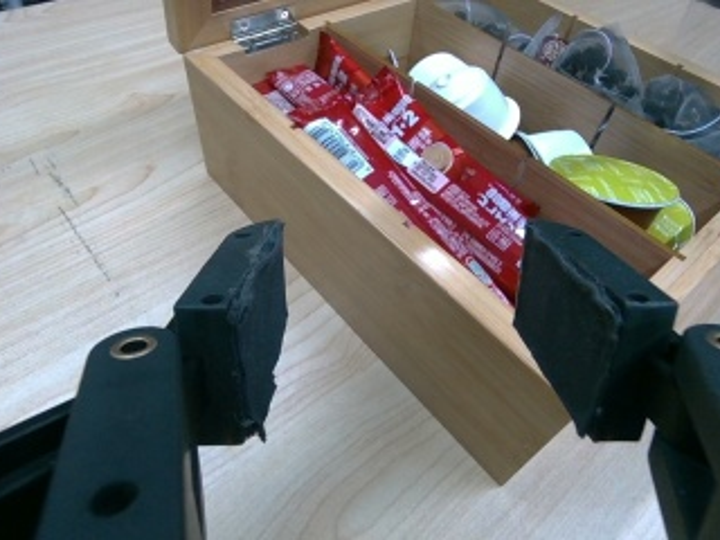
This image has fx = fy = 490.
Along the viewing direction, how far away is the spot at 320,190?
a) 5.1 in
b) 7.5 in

b)

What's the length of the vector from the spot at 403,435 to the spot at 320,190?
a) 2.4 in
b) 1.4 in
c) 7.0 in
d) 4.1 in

d)

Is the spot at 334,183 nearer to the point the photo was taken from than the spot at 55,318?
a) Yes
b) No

a)

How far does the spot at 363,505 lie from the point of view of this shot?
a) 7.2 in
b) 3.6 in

a)

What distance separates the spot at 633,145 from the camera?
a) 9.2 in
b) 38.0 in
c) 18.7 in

a)

